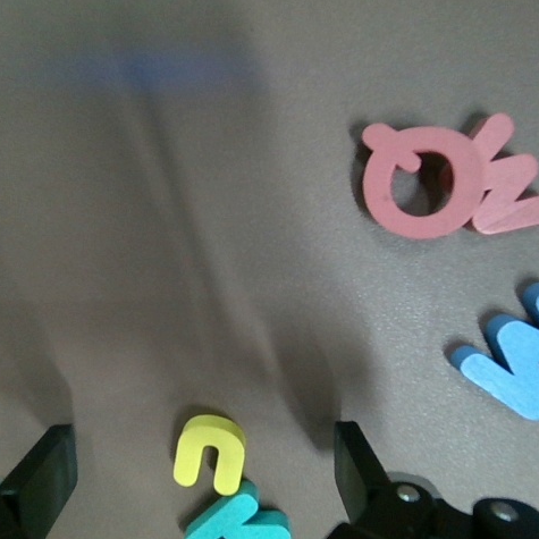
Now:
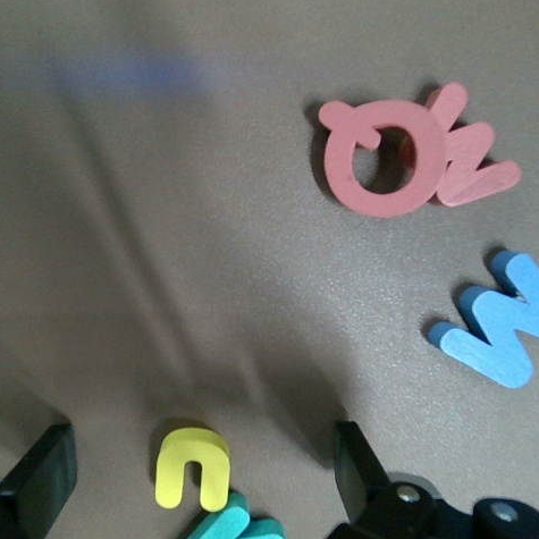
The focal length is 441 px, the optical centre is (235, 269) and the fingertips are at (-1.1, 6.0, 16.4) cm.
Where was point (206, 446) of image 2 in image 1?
[224, 433]
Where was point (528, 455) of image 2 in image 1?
out of view
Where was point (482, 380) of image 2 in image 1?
[502, 408]
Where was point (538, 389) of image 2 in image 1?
out of view
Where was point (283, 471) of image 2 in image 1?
[294, 468]
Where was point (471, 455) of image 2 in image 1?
[483, 480]
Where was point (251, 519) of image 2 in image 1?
[259, 508]
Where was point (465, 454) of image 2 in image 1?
[477, 478]
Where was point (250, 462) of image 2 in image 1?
[264, 455]
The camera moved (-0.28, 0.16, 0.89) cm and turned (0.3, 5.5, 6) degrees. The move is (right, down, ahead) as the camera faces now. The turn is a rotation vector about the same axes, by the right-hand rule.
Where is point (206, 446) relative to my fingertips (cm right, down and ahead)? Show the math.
In image 1: (224, 433)
Lens distortion: small
Without the rotation = (224, 433) rotated by (-0.3, -5.5, -6) degrees = (199, 439)
Disparity in x = 199 − 206 = -7 px, too small to triangulate
Depth by eye ≈ 13.7 cm
Right of the camera = (x − centre x) × depth / focal length = (206 − 235) × 13.7 / 441 = -0.9 cm
Down from the camera = (y − centre y) × depth / focal length = (446 − 269) × 13.7 / 441 = 5.5 cm
Offset = (right, down, depth) − fingertips = (-0.9, 5.5, 13.7) − (-1.1, 6.0, 16.4) = (0.2, -0.5, -2.7) cm
If I closed now, would that point be between the fingertips? maybe
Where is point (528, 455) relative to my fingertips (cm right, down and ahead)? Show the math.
In image 1: out of view, so can't triangulate
Depth by eye ≈ 14.9 cm
Right of the camera ≈ 10.0 cm
Down from the camera ≈ 6.4 cm
Offset = (right, down, depth) − fingertips = (10.0, 6.4, 14.9) − (-1.1, 6.0, 16.4) = (11.1, 0.4, -1.5) cm
If I closed now, would that point be between the fingertips? no
